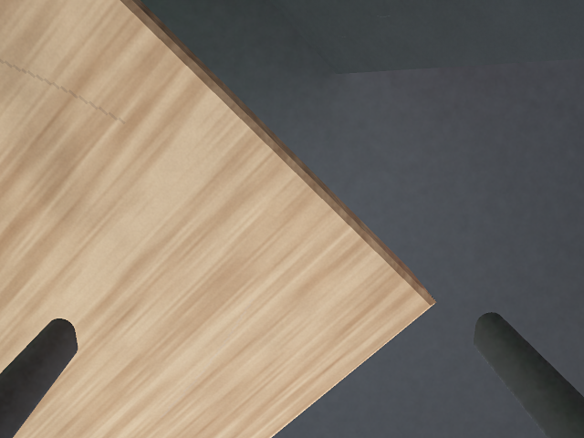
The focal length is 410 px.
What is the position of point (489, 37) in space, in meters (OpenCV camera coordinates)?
(0.116, -0.107, 0.250)

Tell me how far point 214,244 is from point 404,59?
0.348 metres

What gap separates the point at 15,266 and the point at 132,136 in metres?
0.056

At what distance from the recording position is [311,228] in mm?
126

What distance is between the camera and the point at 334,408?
3.444 ft

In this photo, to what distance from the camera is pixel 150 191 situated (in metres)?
0.119

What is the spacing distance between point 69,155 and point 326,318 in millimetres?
92

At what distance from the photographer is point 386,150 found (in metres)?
0.848

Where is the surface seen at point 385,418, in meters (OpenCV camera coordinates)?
(0.238, 0.510, 1.073)

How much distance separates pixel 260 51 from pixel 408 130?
0.328 m

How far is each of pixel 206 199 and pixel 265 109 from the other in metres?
0.713

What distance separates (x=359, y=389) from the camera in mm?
1036

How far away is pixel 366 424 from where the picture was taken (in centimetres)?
107.5

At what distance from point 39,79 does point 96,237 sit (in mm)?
46

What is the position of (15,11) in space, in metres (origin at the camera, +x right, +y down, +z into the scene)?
(-0.070, -0.052, 0.101)

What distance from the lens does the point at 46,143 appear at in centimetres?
11.2

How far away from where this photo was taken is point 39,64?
0.346 ft

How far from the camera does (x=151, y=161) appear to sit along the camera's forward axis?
116 mm
